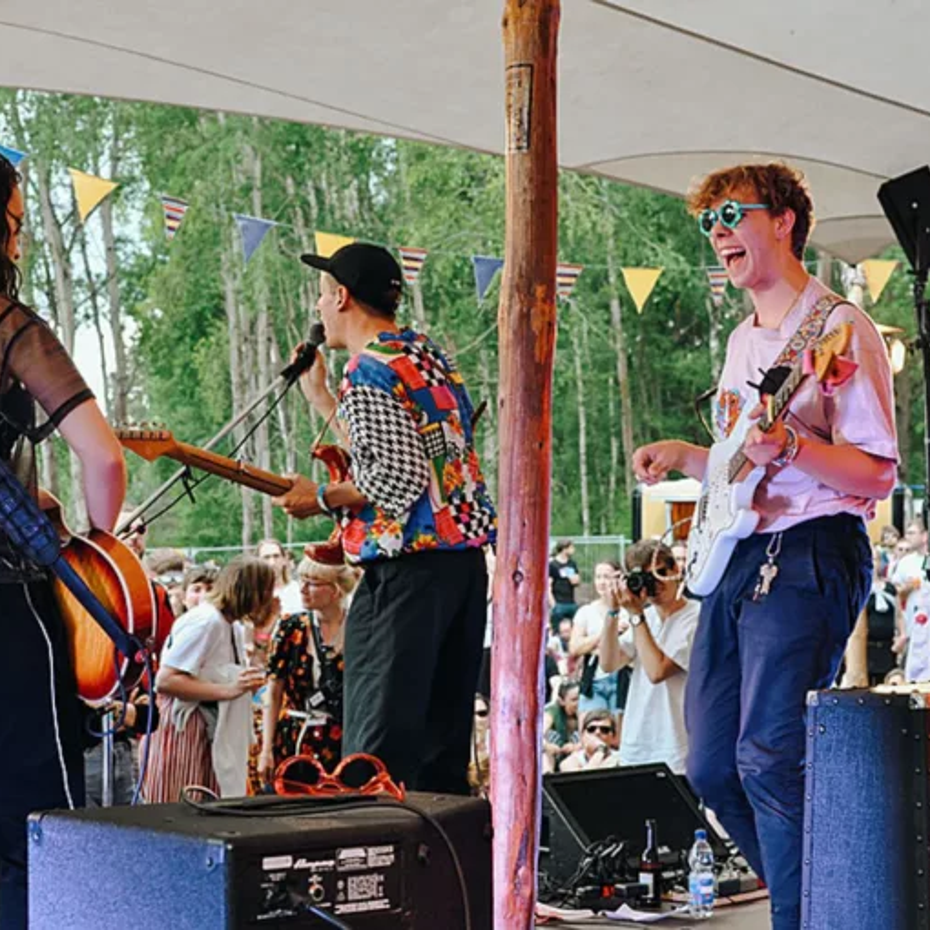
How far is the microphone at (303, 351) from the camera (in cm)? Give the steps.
Opposite edges: (323, 324), (285, 381)
True span parallel to the image plane ≈ 20.4 cm
Span in pixels = √((323 - 285)² + (381 - 324)²) = 69 px
Focal length ≈ 1680 px
Depth = focal length × true span / span in pixels = 1680 × 20.4 / 69 = 496.7 cm
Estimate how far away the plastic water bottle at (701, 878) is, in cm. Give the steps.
Opposite edges: (701, 828), (702, 917)
True span parallel to the image plane ≈ 31.2 cm
Span in pixels = √((702 - 701)² + (917 - 828)²) = 89 px
Depth = focal length × true span / span in pixels = 1680 × 31.2 / 89 = 588.9 cm
